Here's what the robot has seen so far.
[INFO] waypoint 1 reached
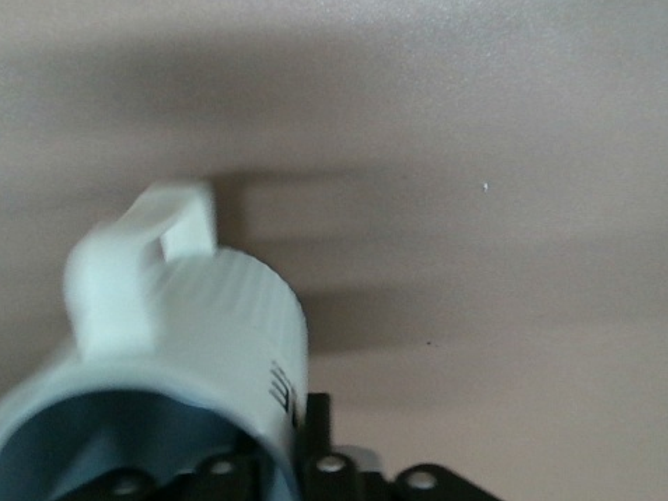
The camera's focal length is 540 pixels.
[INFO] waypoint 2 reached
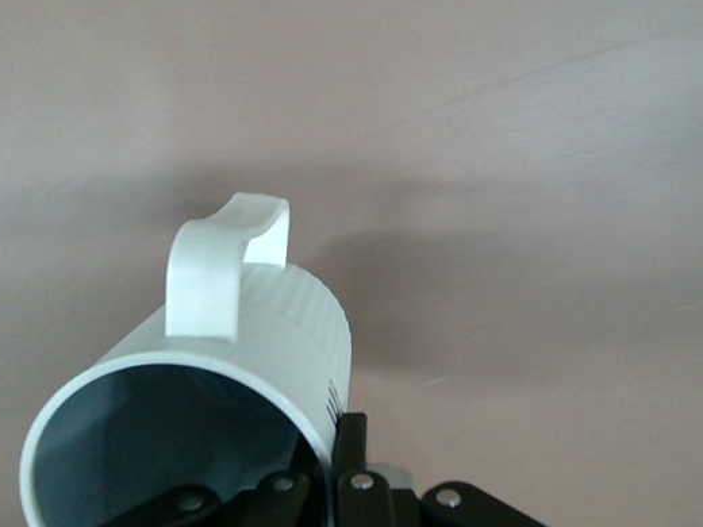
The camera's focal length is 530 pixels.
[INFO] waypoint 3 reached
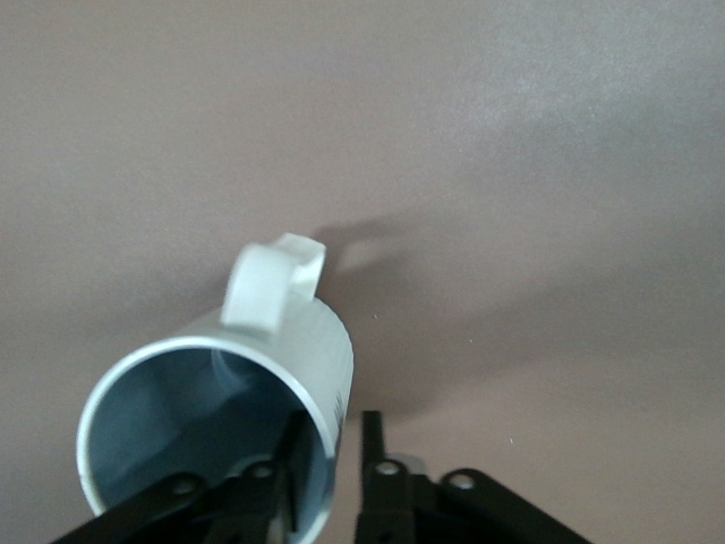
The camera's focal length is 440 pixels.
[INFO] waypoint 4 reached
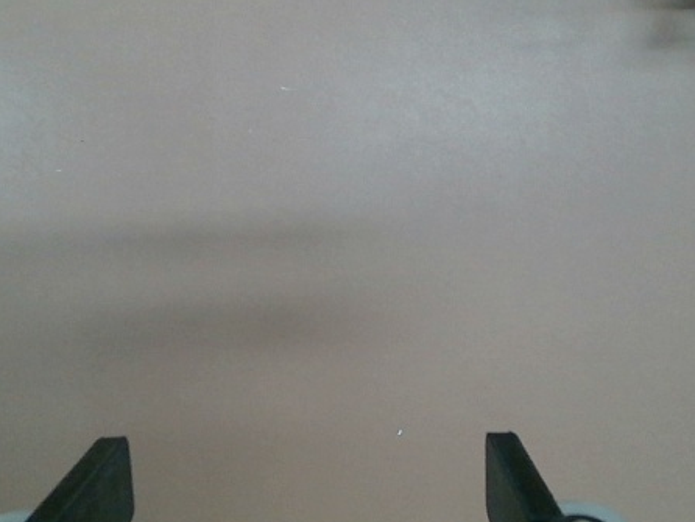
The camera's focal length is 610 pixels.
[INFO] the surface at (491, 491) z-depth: 14.7 centimetres
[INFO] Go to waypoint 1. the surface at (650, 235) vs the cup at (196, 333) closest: the cup at (196, 333)
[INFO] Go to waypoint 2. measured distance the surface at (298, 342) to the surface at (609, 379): 20.7 centimetres
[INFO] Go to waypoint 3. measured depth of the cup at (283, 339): 14.9 centimetres
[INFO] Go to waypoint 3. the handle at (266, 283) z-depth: 13.7 centimetres
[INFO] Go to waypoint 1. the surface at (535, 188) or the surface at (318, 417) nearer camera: the surface at (318, 417)
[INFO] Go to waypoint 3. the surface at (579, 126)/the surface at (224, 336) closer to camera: the surface at (224, 336)
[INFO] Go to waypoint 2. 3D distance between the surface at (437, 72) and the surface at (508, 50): 3.7 centimetres
